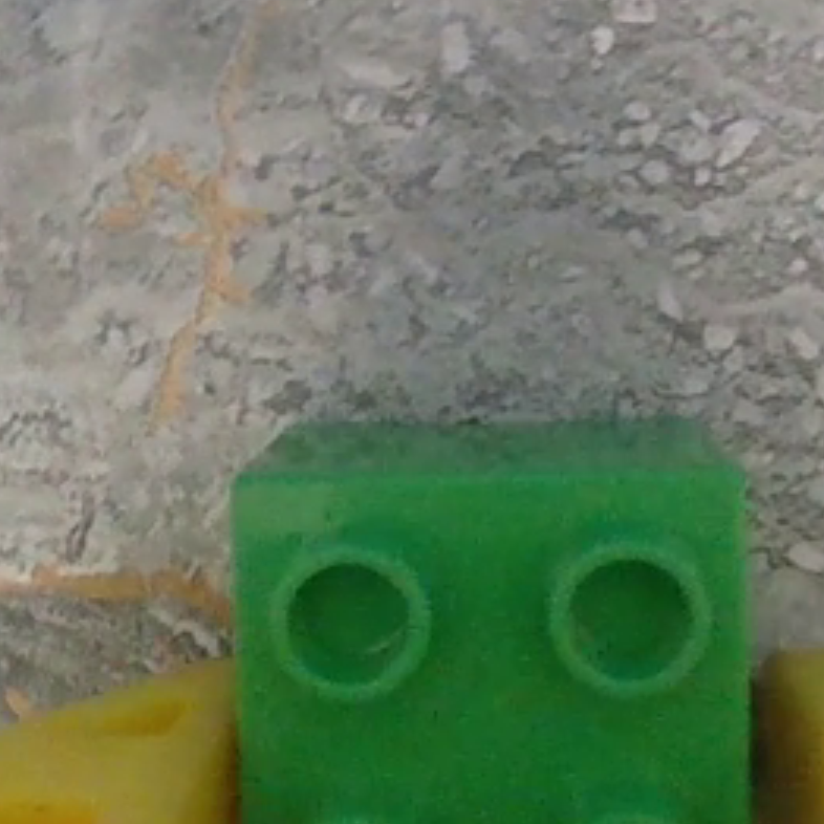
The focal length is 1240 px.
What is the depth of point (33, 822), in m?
0.071
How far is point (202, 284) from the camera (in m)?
0.093
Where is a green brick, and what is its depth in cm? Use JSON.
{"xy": [492, 618], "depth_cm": 7.3}
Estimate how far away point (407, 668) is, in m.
0.070
